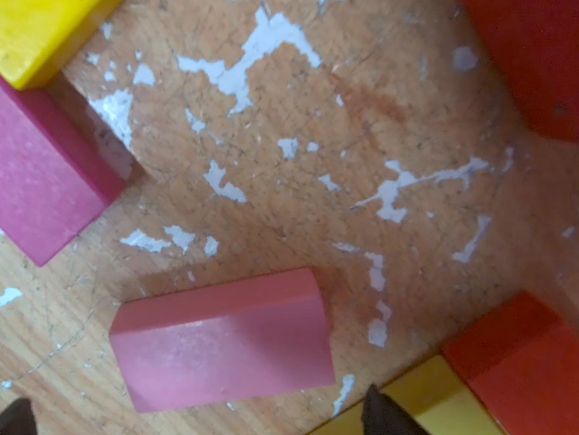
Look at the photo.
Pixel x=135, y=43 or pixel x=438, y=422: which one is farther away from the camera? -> pixel x=438, y=422
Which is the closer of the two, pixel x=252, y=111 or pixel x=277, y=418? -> pixel x=252, y=111
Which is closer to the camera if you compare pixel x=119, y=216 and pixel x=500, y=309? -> pixel x=119, y=216
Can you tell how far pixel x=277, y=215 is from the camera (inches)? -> 4
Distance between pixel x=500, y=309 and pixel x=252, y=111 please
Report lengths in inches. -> 4
